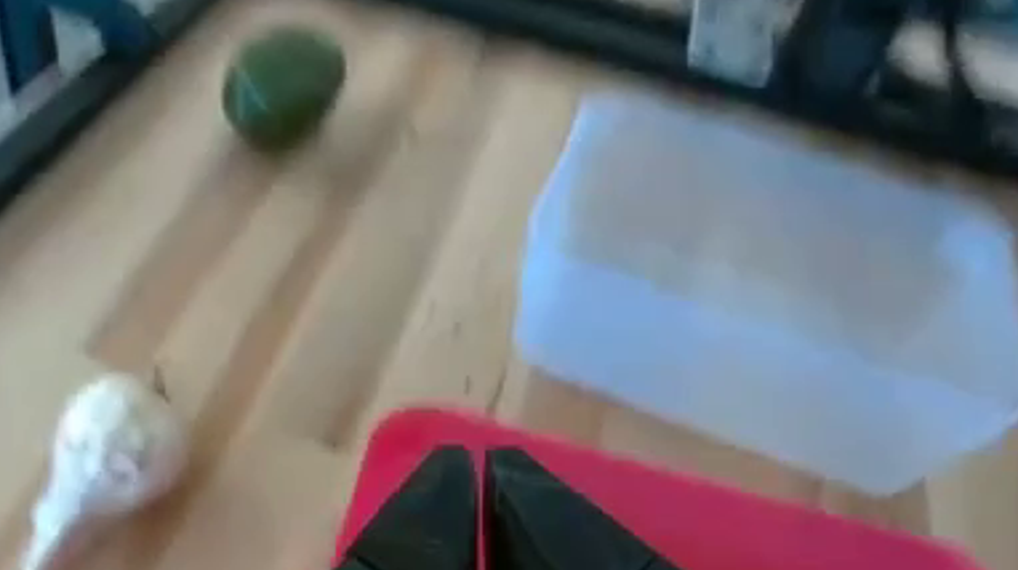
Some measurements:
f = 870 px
Could a parallel gripper set to 7 centimetres close around the green fruit near column 283, row 78? True or false?
true
What's farther from the viewpoint: the green fruit near column 283, row 78 or the white garlic bulb near column 118, row 454?
The green fruit is further away.
